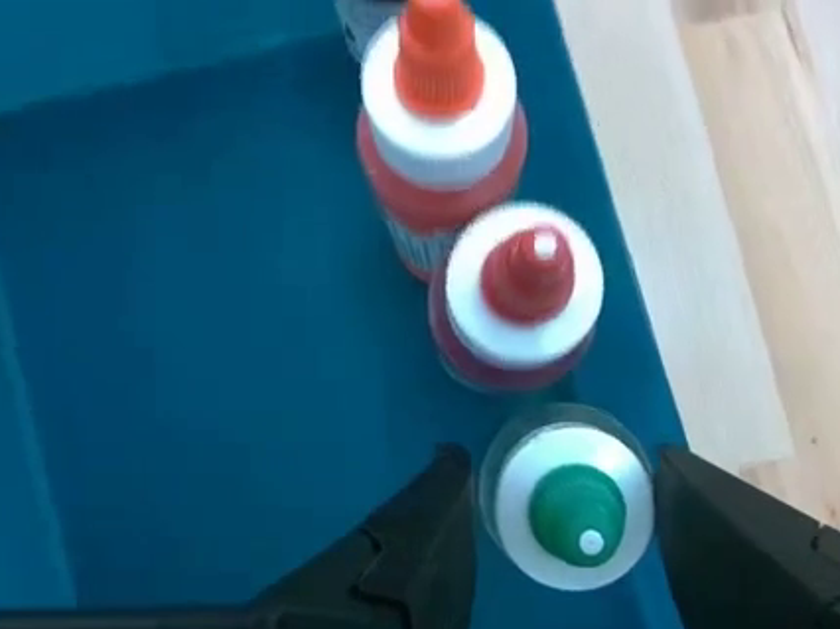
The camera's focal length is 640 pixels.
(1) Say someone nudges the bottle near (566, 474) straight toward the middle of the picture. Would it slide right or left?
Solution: left
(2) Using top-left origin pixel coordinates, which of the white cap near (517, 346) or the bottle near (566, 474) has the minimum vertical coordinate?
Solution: the white cap
